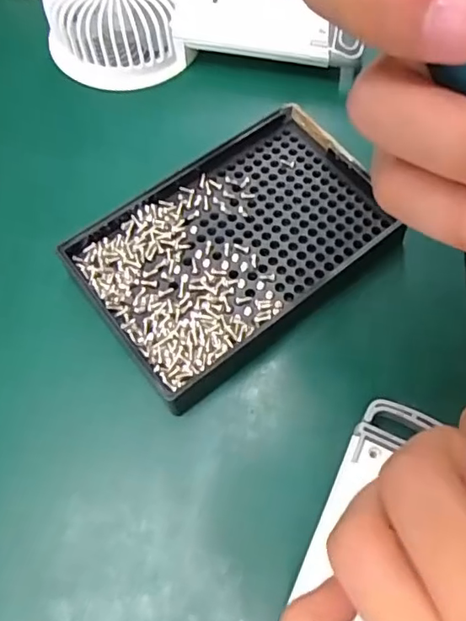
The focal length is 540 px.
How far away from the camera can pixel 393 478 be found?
0.137m

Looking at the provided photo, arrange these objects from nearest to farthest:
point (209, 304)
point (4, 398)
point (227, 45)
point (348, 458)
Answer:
point (348, 458) → point (209, 304) → point (227, 45) → point (4, 398)

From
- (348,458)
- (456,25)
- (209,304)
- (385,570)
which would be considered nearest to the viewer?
(456,25)

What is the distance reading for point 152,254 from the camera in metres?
0.250

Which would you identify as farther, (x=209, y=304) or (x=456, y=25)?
(x=209, y=304)

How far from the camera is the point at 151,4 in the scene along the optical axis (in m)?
0.288

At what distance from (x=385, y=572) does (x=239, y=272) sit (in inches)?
5.54

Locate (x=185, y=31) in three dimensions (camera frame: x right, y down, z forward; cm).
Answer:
(-2.6, -15.4, 29.2)

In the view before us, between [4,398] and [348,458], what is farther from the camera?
[4,398]

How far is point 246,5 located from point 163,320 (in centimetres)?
18.9

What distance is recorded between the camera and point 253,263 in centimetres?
24.6

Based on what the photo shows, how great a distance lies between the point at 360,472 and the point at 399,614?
2.67 inches

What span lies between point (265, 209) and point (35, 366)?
16.32 inches

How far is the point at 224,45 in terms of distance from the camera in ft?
0.969

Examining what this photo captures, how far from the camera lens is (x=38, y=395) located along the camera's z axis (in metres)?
0.581

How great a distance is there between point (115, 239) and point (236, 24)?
0.467ft

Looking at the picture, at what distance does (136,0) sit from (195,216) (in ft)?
0.434

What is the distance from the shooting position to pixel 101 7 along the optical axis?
28.5 centimetres

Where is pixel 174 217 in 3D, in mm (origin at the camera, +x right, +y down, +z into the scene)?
(-28, -44, 256)

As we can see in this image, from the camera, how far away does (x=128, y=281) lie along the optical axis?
0.244m

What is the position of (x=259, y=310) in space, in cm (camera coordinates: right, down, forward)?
(1.2, 0.0, 23.7)

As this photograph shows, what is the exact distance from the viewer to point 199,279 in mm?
243

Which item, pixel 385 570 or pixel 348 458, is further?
pixel 348 458
